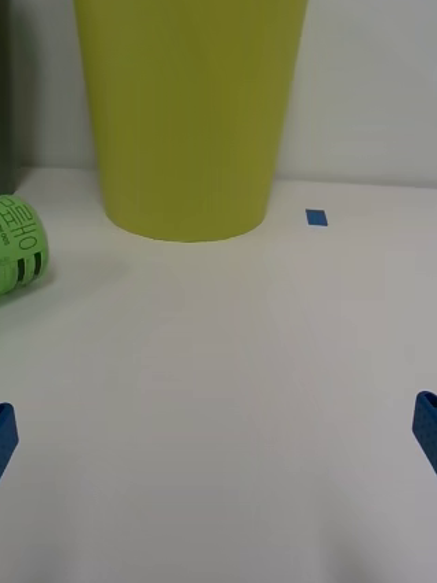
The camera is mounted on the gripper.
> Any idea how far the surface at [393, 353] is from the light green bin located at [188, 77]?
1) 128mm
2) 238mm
2) 238mm
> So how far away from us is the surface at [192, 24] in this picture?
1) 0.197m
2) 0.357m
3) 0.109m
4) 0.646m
2) 0.357m
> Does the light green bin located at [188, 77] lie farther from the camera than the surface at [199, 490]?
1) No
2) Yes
2) Yes
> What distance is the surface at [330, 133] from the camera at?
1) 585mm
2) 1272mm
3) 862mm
1) 585mm
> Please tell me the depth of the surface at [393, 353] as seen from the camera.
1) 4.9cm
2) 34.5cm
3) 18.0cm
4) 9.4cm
2) 34.5cm
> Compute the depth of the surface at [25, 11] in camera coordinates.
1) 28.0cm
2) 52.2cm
2) 52.2cm
